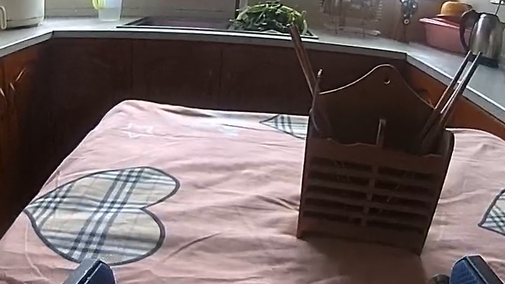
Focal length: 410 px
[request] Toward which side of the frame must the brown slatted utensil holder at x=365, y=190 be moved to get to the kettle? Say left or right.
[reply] right
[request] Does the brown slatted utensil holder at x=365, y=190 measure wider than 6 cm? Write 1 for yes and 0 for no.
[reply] 1
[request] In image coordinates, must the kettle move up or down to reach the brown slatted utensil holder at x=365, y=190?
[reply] down
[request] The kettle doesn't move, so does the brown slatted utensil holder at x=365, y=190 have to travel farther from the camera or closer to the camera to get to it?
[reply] farther
